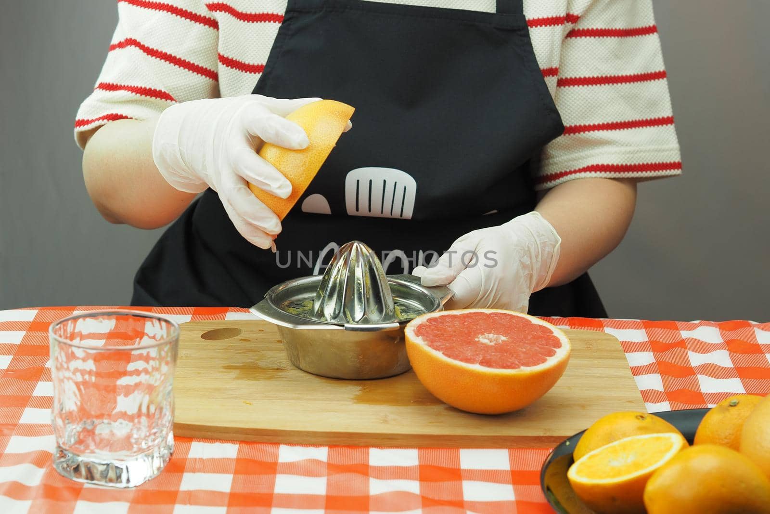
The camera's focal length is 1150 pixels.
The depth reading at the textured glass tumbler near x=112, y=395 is 0.64 metres.
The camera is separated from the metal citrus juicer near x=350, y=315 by 0.83 metres.
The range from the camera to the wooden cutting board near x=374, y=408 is 0.74 metres.
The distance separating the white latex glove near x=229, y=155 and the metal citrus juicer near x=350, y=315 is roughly 0.14 metres.
